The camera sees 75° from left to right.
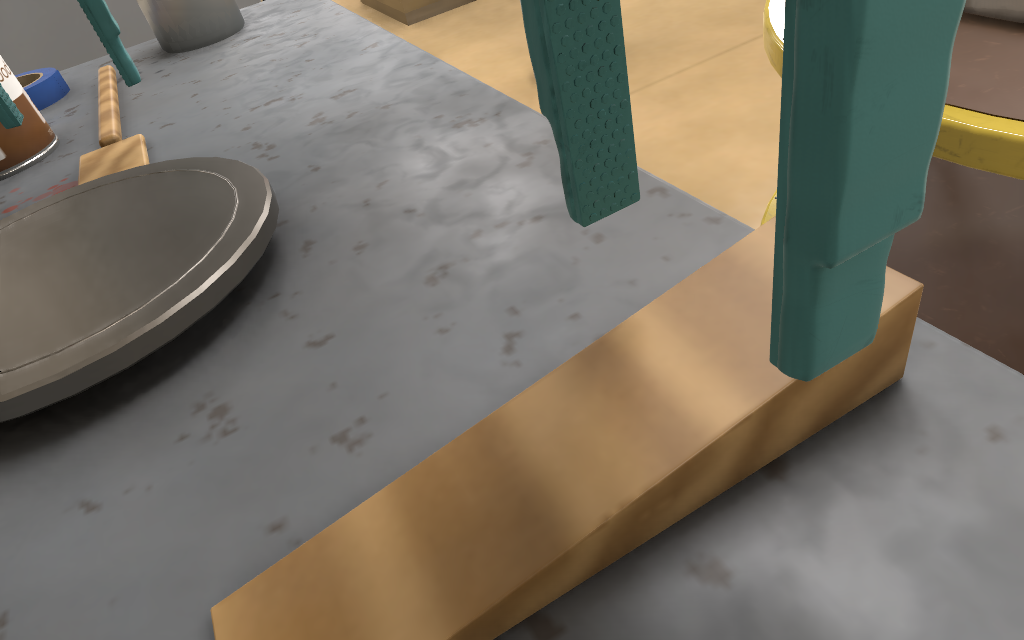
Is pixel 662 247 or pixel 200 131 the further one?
pixel 200 131

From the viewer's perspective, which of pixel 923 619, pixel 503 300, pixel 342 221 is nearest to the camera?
pixel 923 619

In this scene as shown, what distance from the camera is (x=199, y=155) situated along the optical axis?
55.0cm

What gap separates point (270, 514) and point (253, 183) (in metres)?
0.233

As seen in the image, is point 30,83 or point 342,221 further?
point 30,83

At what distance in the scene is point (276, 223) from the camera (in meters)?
0.387

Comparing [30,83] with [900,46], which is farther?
[30,83]

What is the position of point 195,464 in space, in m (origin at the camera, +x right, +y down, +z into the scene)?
(-0.130, 0.060, 0.276)

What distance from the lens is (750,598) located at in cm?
18.8

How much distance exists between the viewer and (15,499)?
11.14 inches

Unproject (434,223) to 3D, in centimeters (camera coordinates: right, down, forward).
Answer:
(-4.4, -5.5, 38.4)

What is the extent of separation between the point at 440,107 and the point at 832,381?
0.390 metres

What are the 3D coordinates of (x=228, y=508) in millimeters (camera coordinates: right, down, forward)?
(-108, 71, 254)

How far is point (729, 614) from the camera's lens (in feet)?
0.610

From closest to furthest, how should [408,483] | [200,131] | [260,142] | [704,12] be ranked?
[408,483] → [260,142] → [200,131] → [704,12]

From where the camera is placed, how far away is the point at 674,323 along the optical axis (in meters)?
0.232

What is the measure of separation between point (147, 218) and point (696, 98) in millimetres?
2398

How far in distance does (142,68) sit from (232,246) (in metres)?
0.624

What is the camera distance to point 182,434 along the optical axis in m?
0.292

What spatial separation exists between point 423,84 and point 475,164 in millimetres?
175

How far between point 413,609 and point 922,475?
0.158 m

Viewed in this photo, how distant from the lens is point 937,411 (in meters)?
0.221

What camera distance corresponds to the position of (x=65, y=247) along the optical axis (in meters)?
0.395
